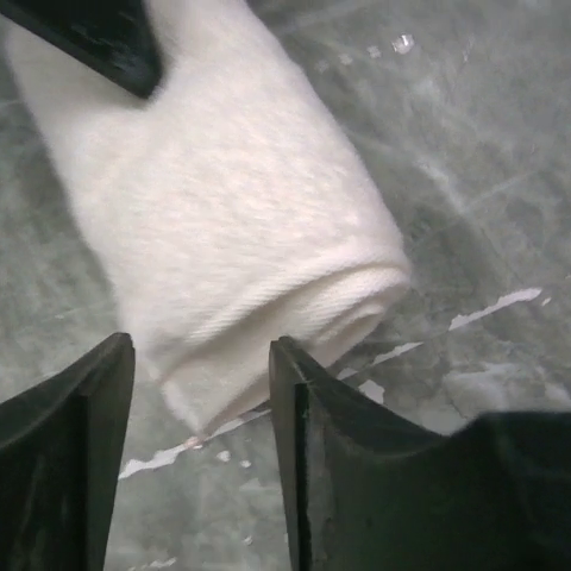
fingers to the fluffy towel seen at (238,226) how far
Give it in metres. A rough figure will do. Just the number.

0.04

